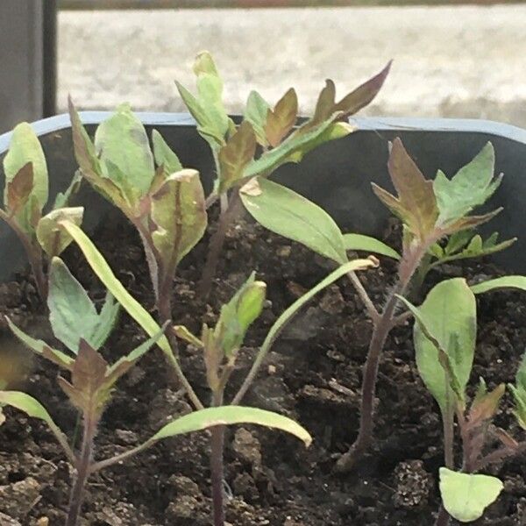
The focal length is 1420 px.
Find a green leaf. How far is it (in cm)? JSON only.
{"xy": [231, 420], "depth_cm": 21.2}
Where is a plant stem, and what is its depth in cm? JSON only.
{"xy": [374, 359], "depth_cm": 25.3}
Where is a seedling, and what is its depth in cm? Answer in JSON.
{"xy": [419, 241], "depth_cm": 24.5}
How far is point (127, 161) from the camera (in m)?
0.25
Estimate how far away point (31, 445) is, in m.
0.26
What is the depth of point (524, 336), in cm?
29.1
